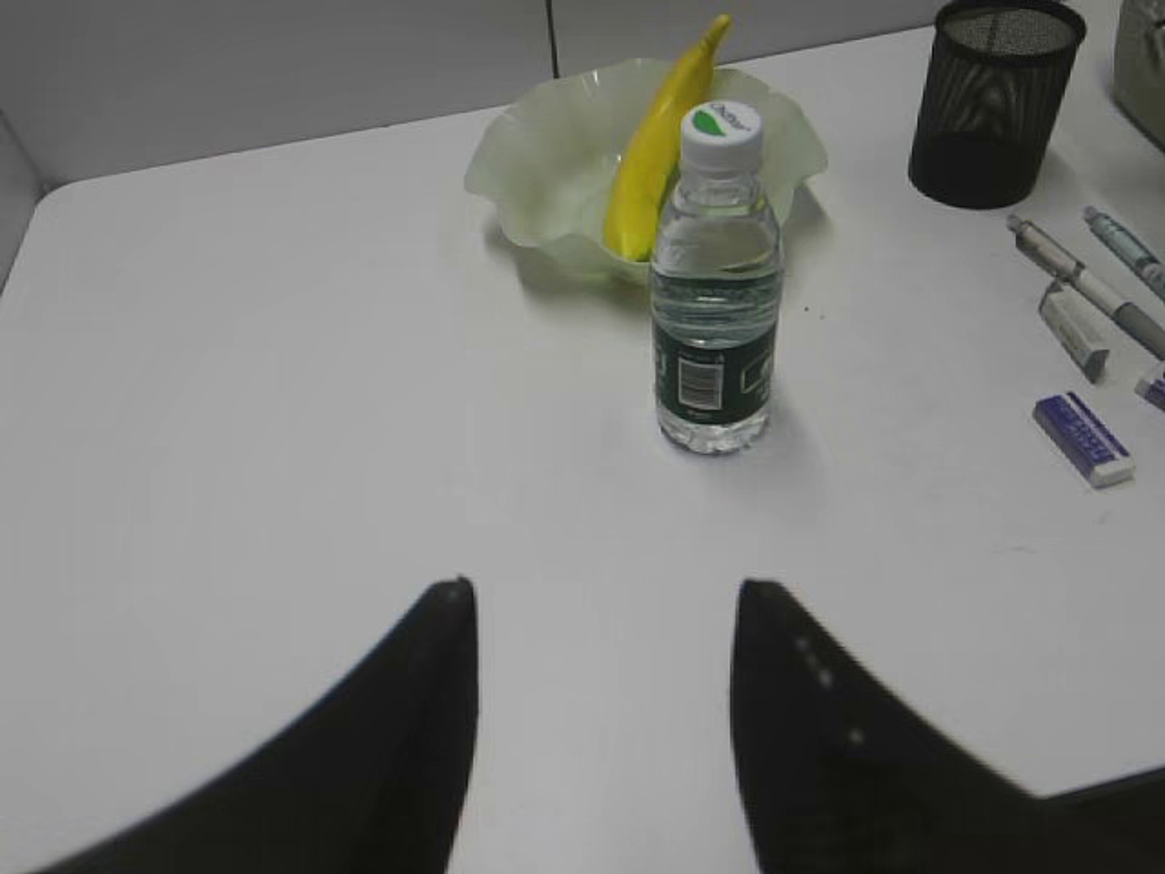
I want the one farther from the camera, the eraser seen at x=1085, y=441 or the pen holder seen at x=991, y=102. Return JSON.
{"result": "pen holder"}
